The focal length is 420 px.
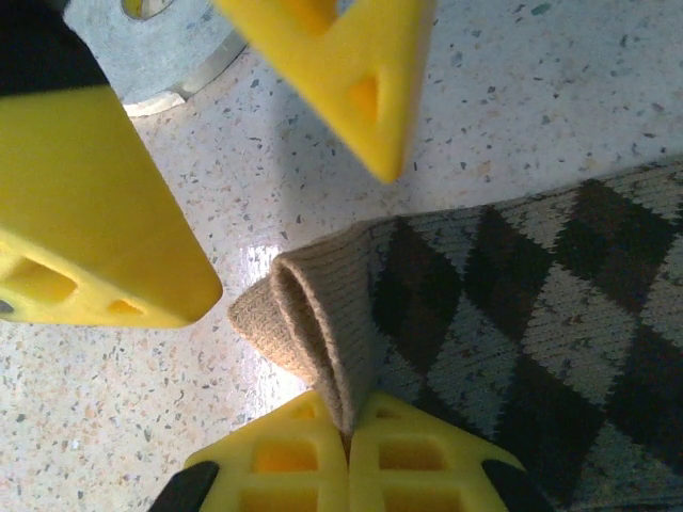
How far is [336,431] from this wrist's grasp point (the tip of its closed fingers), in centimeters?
2.1

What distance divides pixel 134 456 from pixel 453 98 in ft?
0.560

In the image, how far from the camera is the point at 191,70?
170 mm

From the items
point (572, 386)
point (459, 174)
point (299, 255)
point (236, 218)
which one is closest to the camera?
point (299, 255)

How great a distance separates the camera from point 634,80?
0.117 m

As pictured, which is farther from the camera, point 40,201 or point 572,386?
point 572,386

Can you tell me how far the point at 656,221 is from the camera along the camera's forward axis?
99 mm

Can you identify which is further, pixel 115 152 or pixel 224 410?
pixel 224 410

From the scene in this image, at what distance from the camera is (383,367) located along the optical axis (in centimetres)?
10.6

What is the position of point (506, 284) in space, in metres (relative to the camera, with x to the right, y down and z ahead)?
(0.042, 0.006, 0.107)

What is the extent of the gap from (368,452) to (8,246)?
0.227 feet

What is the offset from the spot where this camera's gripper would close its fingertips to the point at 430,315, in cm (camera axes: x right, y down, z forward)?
(2.1, -2.0, 1.5)

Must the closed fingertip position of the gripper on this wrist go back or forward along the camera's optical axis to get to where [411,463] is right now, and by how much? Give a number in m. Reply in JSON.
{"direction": "back", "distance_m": 0.021}

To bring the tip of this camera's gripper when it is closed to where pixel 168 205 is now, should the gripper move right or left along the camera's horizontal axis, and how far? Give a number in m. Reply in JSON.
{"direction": "left", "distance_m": 0.042}

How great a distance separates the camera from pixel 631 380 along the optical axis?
9.4 cm

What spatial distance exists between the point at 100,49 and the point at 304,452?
0.210 m

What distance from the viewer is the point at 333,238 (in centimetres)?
8.2

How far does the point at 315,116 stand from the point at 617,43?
97 millimetres

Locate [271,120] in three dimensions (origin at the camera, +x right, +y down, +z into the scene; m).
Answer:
(-0.028, -0.054, 0.161)

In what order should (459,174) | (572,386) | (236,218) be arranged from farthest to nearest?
(236,218) → (459,174) → (572,386)

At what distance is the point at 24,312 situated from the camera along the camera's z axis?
0.267 feet

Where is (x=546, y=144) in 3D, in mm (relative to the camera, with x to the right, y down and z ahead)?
(60, -34, 122)

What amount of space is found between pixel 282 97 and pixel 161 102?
0.058m

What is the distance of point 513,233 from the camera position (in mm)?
109

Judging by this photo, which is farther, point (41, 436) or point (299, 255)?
point (41, 436)

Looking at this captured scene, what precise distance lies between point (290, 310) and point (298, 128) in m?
0.103

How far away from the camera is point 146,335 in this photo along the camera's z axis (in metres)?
0.164
